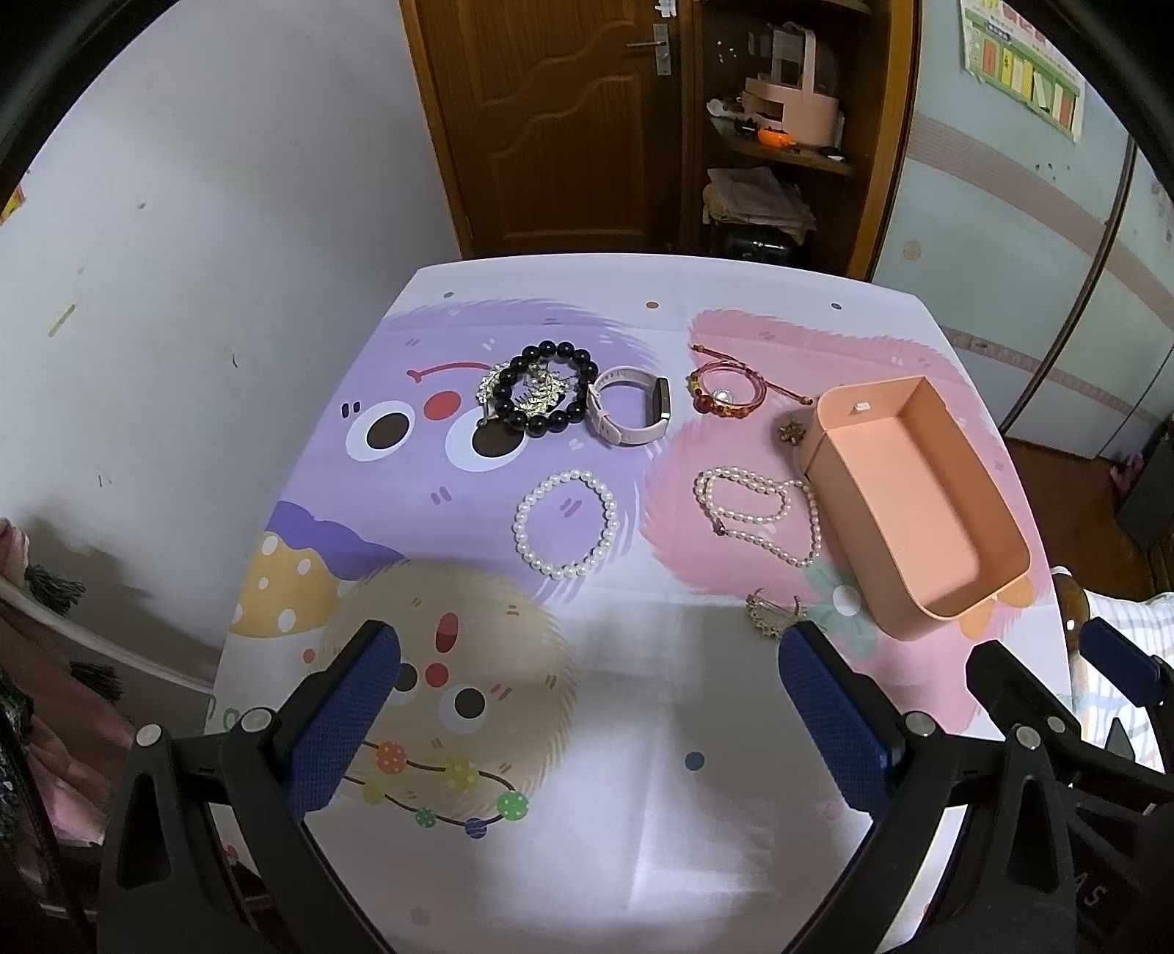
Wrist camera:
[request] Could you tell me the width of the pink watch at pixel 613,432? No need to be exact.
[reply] 0.06 m
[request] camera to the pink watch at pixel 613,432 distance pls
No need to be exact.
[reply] 0.31 m
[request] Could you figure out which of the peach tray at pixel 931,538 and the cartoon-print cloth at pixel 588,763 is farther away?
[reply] the peach tray
